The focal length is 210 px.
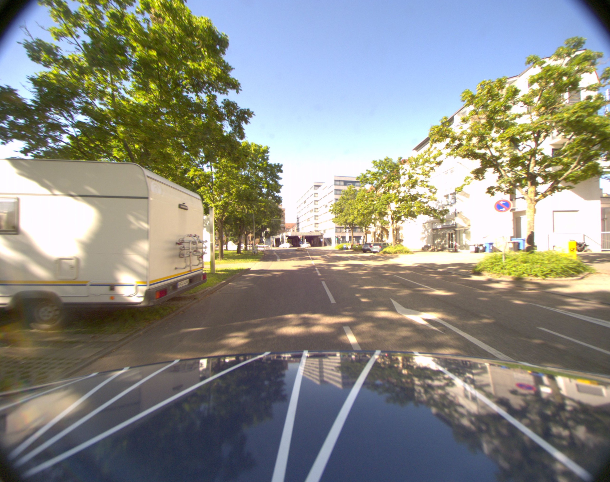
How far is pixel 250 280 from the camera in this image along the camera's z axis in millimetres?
9844

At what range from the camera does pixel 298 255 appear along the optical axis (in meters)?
26.8

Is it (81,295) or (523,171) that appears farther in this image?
(523,171)

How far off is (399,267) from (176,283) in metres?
12.9

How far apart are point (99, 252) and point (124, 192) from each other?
3.57ft

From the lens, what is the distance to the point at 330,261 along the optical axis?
18.2m

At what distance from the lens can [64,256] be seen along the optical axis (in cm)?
355

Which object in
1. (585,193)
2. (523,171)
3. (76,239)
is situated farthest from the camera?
(585,193)

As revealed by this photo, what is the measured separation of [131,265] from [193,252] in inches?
66.3

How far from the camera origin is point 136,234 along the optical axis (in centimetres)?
360

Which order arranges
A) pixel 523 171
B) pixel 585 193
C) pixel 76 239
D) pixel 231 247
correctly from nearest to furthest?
pixel 76 239 → pixel 523 171 → pixel 585 193 → pixel 231 247

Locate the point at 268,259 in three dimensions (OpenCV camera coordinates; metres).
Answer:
(-3.83, 1.62, 21.96)

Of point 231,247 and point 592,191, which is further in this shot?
point 231,247

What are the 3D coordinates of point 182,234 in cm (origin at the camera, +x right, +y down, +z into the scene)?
(-280, -20, 486)

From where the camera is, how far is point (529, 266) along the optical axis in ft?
28.3

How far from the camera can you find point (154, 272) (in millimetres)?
3928

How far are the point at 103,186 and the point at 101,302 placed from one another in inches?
75.9

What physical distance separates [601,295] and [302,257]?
60.3 feet

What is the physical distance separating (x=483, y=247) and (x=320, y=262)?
55.6ft

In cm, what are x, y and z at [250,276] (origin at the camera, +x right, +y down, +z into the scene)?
(-283, 169, 1084)

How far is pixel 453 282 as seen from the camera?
30.0ft

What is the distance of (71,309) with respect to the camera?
140 inches

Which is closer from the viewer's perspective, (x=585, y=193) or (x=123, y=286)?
(x=123, y=286)
